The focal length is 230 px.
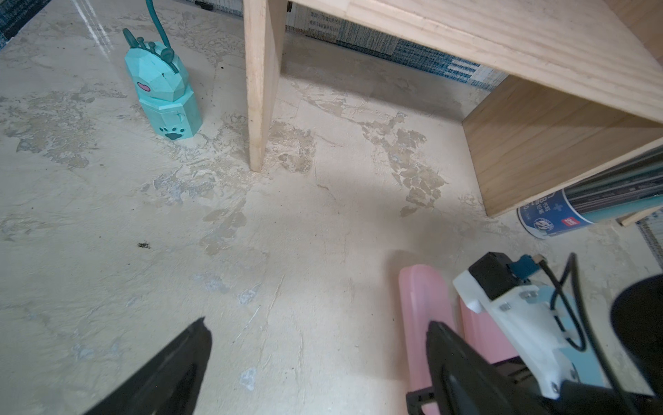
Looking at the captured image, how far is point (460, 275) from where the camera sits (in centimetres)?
21.0

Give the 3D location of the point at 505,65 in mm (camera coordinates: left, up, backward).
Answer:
(-124, 85, -155)

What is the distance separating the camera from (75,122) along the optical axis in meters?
0.28

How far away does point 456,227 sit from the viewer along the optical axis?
0.36 metres

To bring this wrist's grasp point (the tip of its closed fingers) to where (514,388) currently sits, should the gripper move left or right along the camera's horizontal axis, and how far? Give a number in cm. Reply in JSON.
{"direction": "right", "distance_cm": 5.5}

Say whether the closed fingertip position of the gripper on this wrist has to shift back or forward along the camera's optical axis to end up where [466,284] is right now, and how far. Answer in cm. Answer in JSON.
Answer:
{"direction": "forward", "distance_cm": 11.0}

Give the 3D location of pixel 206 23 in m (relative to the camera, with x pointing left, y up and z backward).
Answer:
(0.207, 0.302, -0.420)

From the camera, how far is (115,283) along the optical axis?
0.746ft

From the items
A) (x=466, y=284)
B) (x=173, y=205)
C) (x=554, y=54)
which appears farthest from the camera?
(x=173, y=205)

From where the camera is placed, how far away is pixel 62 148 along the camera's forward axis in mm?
268

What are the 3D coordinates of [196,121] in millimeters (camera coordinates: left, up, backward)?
(167, 101, -312)

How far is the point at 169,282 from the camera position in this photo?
239 mm

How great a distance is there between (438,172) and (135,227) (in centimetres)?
43.7

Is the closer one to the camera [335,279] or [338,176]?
[335,279]

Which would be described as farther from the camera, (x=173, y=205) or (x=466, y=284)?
(x=173, y=205)

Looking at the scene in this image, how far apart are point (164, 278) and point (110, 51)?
0.34m

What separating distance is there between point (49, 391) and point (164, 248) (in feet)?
0.42

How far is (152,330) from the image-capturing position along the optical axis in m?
0.22

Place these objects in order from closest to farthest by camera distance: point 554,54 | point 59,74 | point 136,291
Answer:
point 554,54, point 136,291, point 59,74

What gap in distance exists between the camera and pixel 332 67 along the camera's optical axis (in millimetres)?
450

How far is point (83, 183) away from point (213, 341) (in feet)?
0.72

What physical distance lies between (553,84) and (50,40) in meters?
0.59

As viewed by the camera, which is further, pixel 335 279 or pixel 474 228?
pixel 474 228

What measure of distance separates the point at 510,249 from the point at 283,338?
36.7 cm

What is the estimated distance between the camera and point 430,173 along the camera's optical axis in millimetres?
394

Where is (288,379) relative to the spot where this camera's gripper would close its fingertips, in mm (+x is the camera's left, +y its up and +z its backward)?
(32, -114, -134)

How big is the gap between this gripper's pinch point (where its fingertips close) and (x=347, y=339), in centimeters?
18.8
